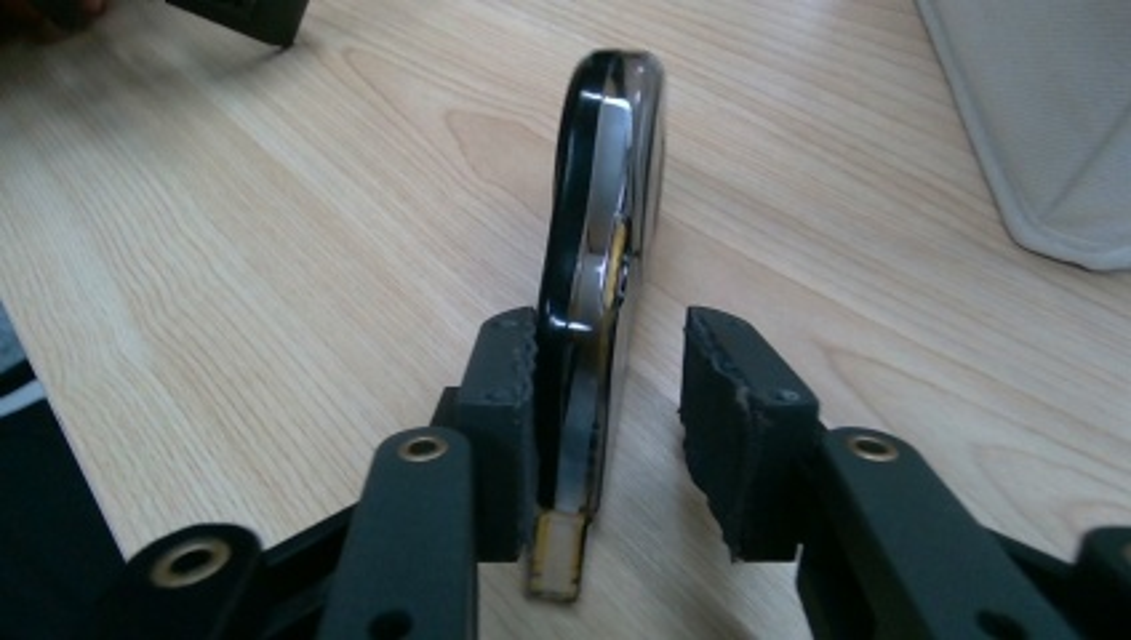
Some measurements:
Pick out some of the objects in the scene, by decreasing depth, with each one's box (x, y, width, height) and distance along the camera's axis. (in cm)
1. gray fabric case: [918, 0, 213, 269]; 11.8 cm
2. black plastic part: [680, 307, 144, 253]; 8.2 cm
3. black plastic part: [456, 307, 80, 256]; 8.1 cm
4. black plastic part: [77, 525, 187, 115]; 6.1 cm
5. black plastic part: [803, 429, 272, 211]; 6.0 cm
6. black plastic part: [317, 427, 160, 213]; 5.9 cm

